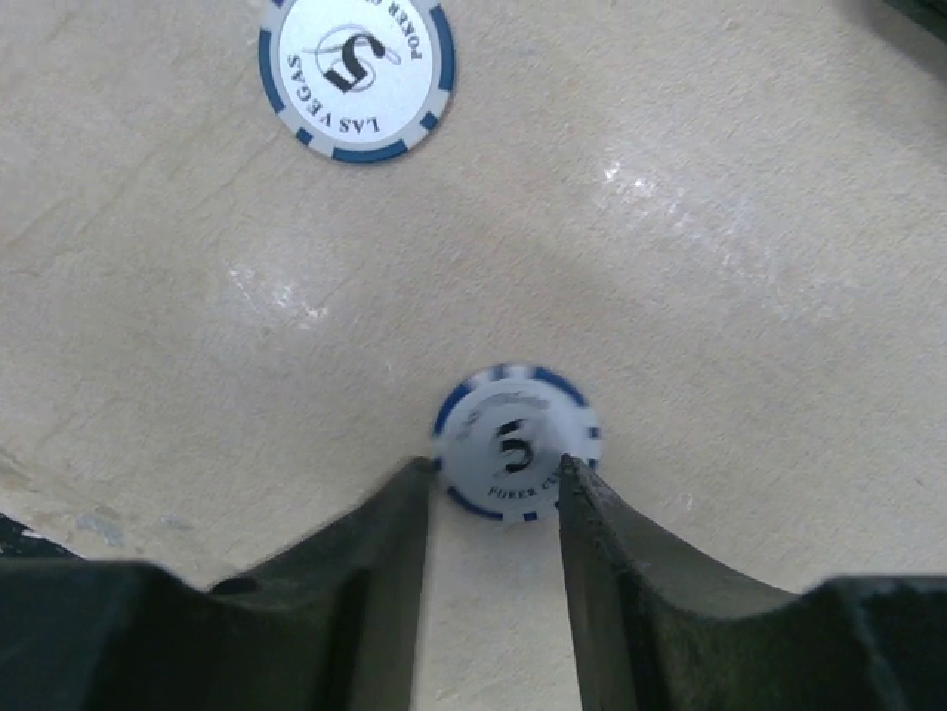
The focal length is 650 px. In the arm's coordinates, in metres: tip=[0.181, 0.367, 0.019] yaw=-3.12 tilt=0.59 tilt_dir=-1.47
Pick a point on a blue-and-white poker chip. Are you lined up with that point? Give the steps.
Blue-and-white poker chip: at (515, 421)
Where the gripper would land: (496, 464)
Offset right in the image ≈ 0.004 m
Offset up in the image ≈ 0.011 m
Image right, in the arm's axes = (cos(yaw), sin(yaw)) = (cos(-3.12), sin(-3.12)) = (-1.000, -0.022)
Image up, in the arm's axes = (-sin(yaw), cos(yaw)) = (0.022, -1.000)
Move = offset right × image right + offset up × image up = 0.004 × (-1.000, -0.022) + 0.011 × (0.022, -1.000) = (-0.004, -0.011) m
Goal = tip + move = (0.181, 0.367) + (-0.004, -0.011) = (0.177, 0.356) m
Length of the move = √((-0.004)² + (-0.011)²) = 0.012 m
Lined up (within 0.02 m)? 0.012 < 0.02, so yes
